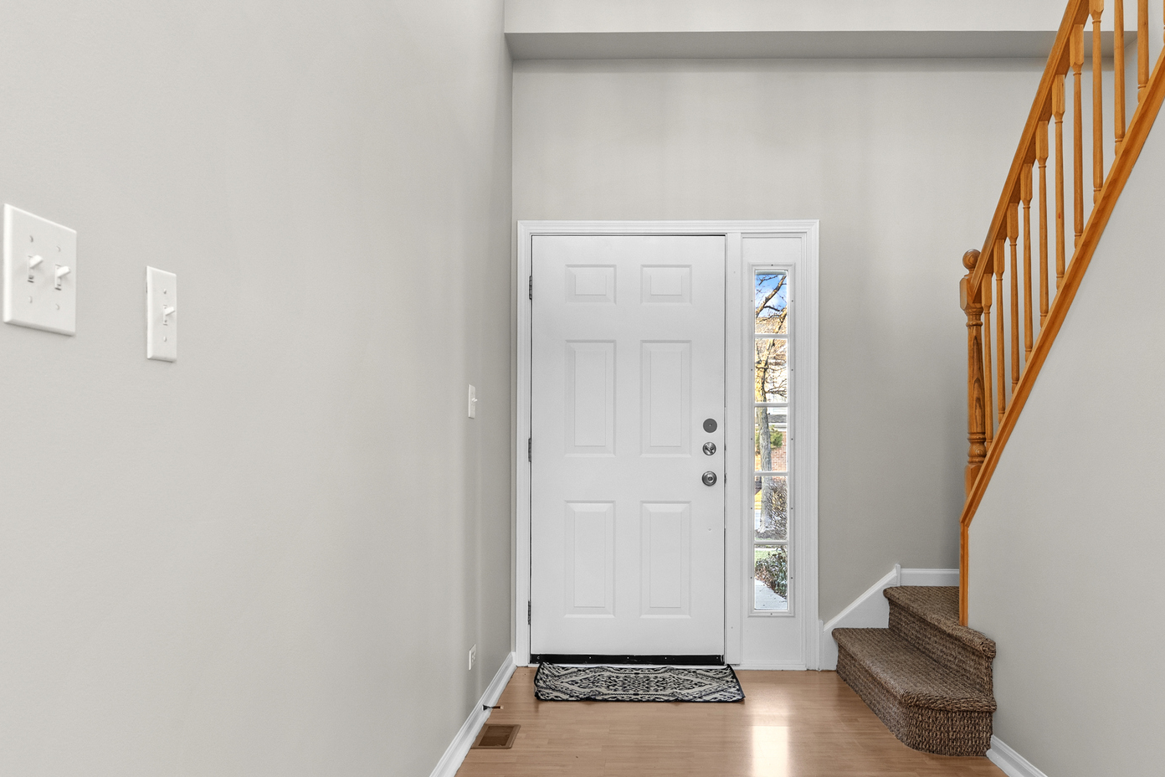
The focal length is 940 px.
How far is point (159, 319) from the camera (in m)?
1.203
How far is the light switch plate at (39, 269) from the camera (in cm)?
97.0
